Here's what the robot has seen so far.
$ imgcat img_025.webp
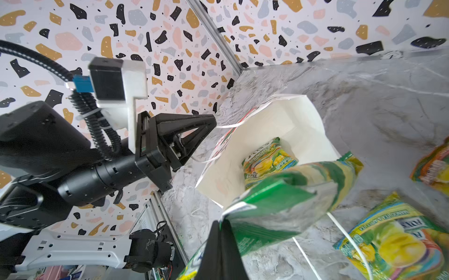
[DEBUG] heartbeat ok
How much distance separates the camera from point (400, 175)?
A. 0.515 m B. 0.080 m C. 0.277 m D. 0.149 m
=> C
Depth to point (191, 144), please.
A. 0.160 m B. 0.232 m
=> B
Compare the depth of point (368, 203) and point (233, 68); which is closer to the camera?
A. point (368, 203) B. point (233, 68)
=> A
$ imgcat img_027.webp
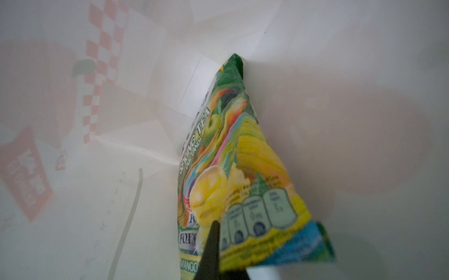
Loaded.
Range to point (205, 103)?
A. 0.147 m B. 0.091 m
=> A
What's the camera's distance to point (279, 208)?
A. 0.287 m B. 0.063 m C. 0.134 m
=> B
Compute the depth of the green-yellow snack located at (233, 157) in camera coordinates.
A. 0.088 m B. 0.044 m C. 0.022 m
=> A
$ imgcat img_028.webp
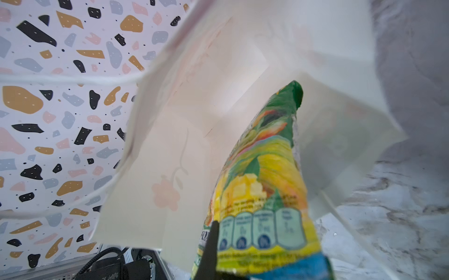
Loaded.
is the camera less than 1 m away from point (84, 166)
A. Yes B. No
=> A
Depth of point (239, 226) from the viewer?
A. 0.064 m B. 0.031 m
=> A
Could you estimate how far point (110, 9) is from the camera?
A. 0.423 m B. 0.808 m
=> A
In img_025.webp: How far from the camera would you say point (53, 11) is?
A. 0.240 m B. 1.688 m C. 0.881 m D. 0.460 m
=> D
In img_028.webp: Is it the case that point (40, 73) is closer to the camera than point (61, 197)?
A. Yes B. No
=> A
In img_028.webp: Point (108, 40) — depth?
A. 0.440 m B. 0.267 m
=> A
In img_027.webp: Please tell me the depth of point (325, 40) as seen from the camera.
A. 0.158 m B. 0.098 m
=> B
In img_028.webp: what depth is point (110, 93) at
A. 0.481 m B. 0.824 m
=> A
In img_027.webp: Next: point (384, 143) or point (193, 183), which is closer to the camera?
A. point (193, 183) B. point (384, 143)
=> B
